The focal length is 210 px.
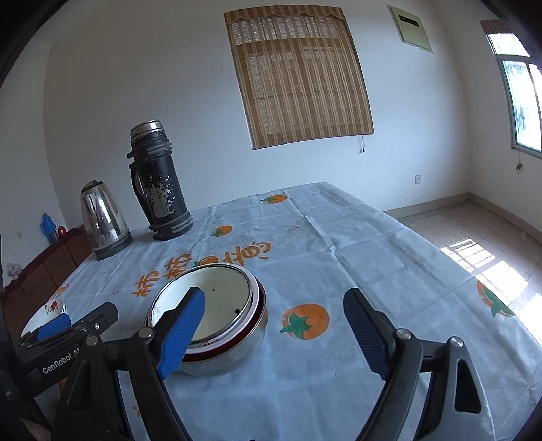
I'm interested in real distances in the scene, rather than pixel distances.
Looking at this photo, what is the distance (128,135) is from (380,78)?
253.1cm

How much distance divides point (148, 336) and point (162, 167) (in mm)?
516

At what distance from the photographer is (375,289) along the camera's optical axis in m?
0.236

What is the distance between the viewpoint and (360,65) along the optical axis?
1402 millimetres

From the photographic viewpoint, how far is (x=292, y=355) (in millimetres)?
181

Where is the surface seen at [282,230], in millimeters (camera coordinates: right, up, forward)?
(19, 6, 444)

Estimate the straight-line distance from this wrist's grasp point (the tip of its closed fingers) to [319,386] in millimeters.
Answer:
106

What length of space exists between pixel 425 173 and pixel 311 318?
2.550 m

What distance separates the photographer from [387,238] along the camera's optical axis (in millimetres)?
330

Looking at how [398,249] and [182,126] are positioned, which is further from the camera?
[182,126]

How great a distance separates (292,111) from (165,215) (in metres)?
1.564

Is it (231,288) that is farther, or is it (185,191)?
(185,191)

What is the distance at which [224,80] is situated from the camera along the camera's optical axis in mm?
1391

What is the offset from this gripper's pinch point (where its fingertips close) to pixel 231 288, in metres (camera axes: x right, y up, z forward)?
(-0.045, -0.021, 0.083)

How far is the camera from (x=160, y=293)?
0.201 m

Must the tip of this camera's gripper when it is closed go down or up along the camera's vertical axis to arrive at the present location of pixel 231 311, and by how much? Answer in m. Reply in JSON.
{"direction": "down", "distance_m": 0.045}

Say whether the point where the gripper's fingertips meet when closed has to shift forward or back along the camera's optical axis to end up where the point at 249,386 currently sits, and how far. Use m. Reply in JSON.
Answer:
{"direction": "forward", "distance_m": 0.026}

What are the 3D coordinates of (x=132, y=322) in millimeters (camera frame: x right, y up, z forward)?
(-218, -138, 247)

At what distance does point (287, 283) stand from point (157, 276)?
259 millimetres

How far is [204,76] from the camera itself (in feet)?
4.406

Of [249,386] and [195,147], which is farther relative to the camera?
[195,147]

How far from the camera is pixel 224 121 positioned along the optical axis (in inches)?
61.02

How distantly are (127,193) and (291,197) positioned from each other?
6.079 feet

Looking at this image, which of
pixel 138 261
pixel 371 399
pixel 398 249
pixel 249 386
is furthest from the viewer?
pixel 138 261

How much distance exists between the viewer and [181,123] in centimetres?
149.9

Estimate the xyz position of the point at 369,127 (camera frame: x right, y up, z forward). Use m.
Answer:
(0.936, 1.026, 1.677)

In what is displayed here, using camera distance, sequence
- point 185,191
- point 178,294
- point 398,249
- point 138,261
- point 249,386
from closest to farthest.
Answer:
1. point 249,386
2. point 178,294
3. point 398,249
4. point 138,261
5. point 185,191
